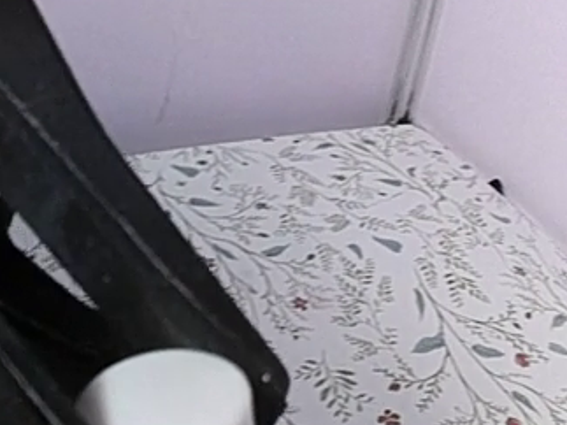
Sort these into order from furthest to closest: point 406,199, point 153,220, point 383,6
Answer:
point 383,6
point 406,199
point 153,220

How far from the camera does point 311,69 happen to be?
2.546ft

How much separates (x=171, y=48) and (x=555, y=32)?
1.446 feet

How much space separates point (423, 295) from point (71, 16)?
1.486 feet

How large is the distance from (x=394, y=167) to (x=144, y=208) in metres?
0.668

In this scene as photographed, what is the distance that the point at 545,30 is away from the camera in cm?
63.6

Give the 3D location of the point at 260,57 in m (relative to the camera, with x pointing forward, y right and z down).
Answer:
(0.729, -0.025, -0.193)

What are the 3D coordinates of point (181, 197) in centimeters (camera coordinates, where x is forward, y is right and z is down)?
(59.5, -10.2, -1.5)

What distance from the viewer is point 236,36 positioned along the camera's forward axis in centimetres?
69.8

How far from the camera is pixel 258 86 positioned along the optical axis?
29.64 inches

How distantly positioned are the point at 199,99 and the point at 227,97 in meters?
0.037

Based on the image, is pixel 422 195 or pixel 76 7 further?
pixel 422 195

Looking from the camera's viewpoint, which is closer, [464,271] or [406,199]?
[464,271]

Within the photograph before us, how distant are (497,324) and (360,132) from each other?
33.9 cm

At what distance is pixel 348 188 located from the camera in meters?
0.655

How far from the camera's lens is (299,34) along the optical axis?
0.737 meters

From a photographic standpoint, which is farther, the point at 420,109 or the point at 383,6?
the point at 420,109

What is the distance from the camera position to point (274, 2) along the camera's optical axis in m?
0.695

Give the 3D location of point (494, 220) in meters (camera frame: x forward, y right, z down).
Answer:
(0.656, 0.240, 0.005)

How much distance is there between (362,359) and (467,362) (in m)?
0.093

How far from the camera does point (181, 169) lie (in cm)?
63.7

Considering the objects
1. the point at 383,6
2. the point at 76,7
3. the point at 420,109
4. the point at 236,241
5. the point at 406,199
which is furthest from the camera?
the point at 420,109

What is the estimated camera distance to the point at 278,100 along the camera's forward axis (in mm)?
780
